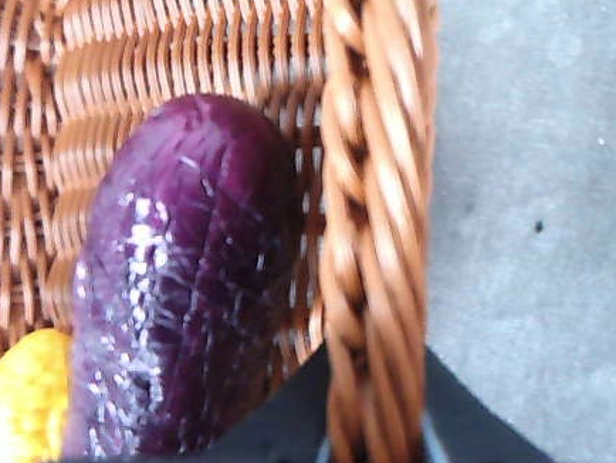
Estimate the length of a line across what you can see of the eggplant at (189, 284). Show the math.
Real size ≈ 4.8 cm
Endpoints: (77, 262), (286, 304)
Size in the image = √((286 - 77)² + (304 - 262)²) = 213 px
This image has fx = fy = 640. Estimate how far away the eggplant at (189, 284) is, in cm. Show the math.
Depth = focal length · real size / size in the image = 640 · 4.8 / 213 = 14.4 cm
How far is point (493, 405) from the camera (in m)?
0.21
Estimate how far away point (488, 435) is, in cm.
8.7
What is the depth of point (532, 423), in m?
0.20
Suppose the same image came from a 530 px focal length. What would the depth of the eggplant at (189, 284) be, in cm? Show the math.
Depth = focal length · real size / size in the image = 530 · 4.8 / 213 = 11.9 cm
